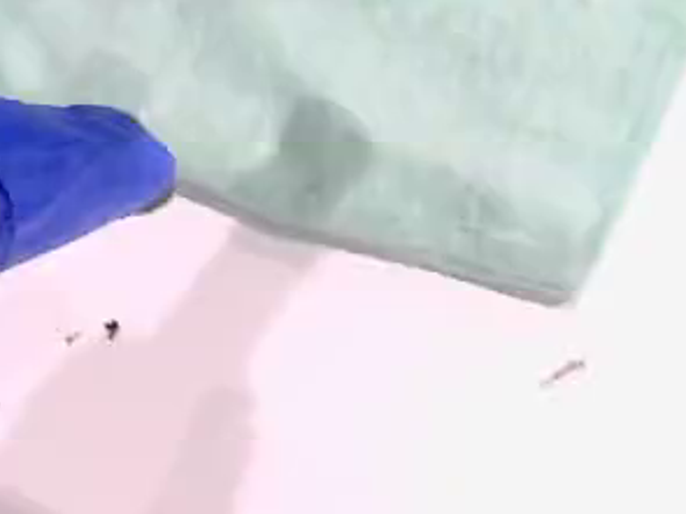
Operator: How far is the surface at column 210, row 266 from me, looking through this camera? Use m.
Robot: 0.153 meters.
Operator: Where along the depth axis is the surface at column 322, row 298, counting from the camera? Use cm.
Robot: 14.9 centimeters.
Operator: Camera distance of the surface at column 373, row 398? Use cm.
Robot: 14.4 centimeters.
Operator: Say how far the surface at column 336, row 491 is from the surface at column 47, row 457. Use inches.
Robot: 1.8 inches.
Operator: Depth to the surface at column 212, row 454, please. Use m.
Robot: 0.147 meters.
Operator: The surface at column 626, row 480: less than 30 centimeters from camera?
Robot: Yep.
